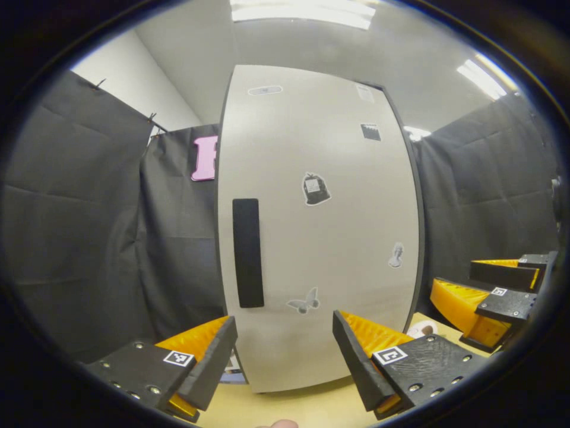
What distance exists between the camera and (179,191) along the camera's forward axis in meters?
0.998

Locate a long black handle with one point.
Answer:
(248, 252)

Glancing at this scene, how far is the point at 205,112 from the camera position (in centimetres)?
224.6

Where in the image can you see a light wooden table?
(292, 407)

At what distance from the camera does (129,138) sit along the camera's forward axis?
82.6 centimetres

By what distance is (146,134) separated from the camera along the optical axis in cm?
100.0

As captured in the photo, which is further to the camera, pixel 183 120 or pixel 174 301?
pixel 183 120

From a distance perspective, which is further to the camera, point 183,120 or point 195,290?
point 183,120

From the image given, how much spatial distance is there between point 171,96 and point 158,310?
8.560 feet

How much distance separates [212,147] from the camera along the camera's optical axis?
1104 millimetres

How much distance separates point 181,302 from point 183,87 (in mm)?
2641

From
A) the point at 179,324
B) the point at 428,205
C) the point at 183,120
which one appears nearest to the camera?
the point at 179,324

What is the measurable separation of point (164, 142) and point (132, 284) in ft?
3.534

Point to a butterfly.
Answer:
(305, 304)

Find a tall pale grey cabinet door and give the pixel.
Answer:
[316, 237]

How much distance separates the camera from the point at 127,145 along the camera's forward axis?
2.704 feet

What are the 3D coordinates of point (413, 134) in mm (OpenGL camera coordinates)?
(1076, 759, -1183)

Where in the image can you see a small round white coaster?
(423, 328)

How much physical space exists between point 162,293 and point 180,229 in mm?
436

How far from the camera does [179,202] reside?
3.213 ft

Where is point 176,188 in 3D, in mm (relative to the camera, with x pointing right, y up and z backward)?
(-650, 180, -1001)

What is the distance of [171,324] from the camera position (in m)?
0.759
